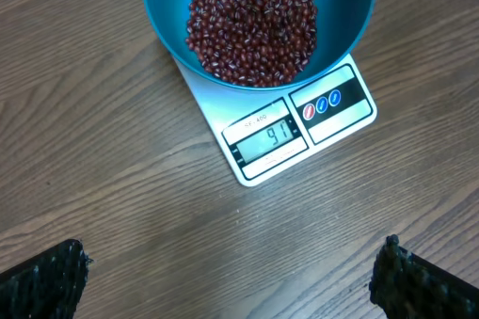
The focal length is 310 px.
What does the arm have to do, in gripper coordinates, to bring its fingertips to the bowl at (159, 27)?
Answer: 5.4 cm to the left, then 5.5 cm up, then 16.4 cm forward
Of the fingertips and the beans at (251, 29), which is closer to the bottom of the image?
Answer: the fingertips
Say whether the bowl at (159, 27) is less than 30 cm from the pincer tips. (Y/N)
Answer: Y
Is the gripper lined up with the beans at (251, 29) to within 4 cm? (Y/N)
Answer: N
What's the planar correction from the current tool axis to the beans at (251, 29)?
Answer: 1.4 cm to the right, then 5.0 cm up
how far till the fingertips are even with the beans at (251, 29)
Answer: 21.4 cm
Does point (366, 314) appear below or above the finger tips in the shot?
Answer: below
